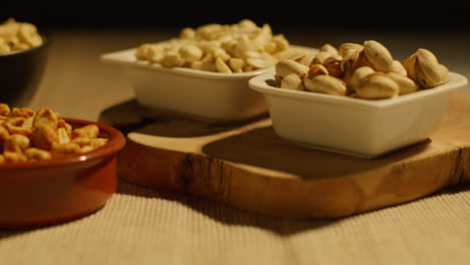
the pistachio nut at (325, 84) camera distance:
0.517 m
lens-to-white square ceramic bowl at (192, 88) distance:
0.593 m
the point at (186, 114) camera range:
0.608 m
the point at (94, 174) distance from viewpoint:
0.508 m
the point at (383, 219) distance from lens:
0.515 m
camera-to-point at (404, 142) distance:
0.534 m
dist the white square ceramic bowl at (192, 88) to the pistachio nut at (325, 84):
0.101 m
